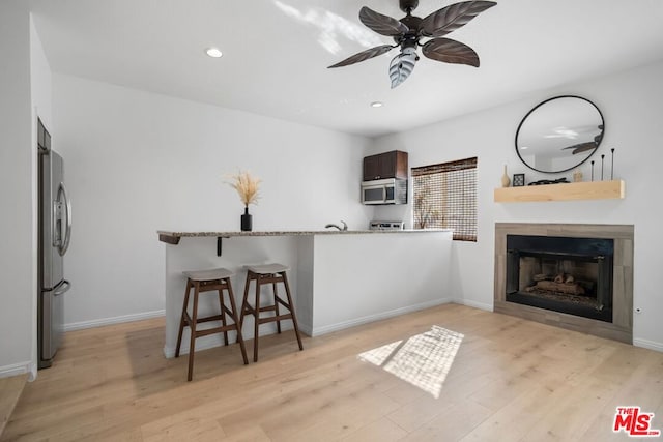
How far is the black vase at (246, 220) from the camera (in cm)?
287.3
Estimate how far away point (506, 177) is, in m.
3.885
